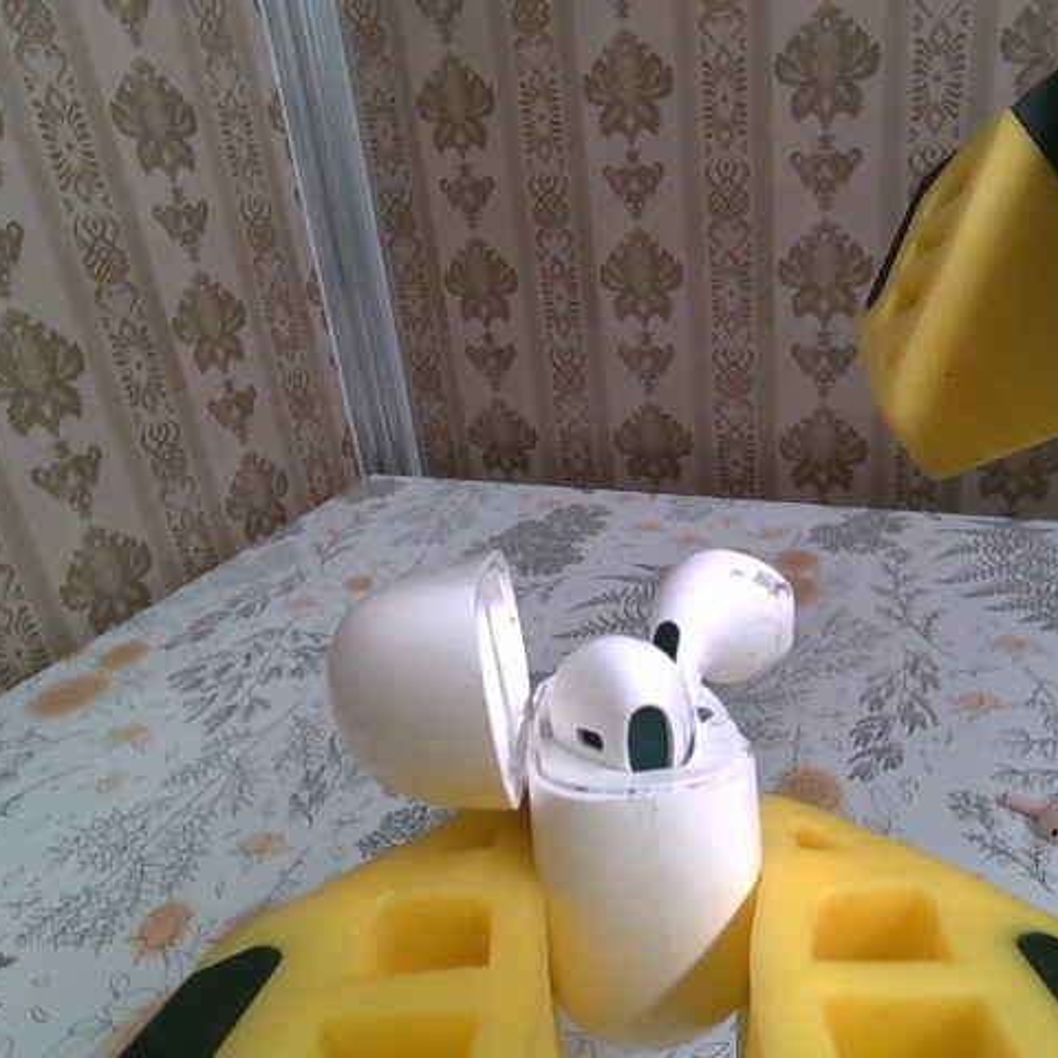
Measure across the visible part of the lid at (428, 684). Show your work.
True size ≈ 2.0 cm
Edge pixels: (409, 576), (451, 806)
Size in pixels = sqrt((451 - 409)^2 + (806 - 576)^2) = 234 px
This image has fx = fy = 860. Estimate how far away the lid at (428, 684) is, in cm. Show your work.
Depth = focal length * true size / size in pixels = 860 * 2.0 / 234 = 7.4 cm
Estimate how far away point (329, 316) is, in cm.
74.0
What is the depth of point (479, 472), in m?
0.797
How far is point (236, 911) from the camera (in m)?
0.324
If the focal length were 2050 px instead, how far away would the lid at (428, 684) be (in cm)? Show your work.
Depth = focal length * true size / size in pixels = 2050 * 2.0 / 234 = 17.5 cm
